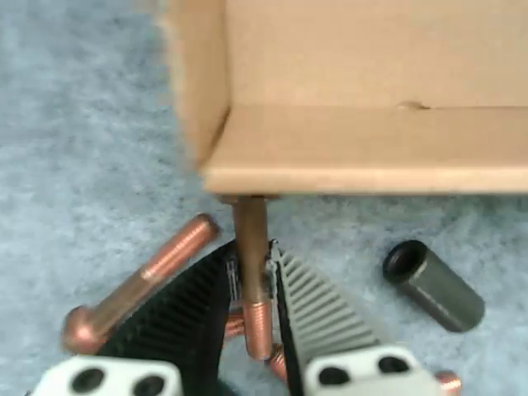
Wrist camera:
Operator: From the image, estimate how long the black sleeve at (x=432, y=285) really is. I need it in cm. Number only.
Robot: 3.8
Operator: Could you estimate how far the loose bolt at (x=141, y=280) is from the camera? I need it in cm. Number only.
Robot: 13.4
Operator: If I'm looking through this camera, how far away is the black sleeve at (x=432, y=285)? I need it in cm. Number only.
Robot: 12.3
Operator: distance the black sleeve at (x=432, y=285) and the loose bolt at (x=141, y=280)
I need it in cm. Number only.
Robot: 10.0
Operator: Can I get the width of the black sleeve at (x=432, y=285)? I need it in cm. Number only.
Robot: 1.7
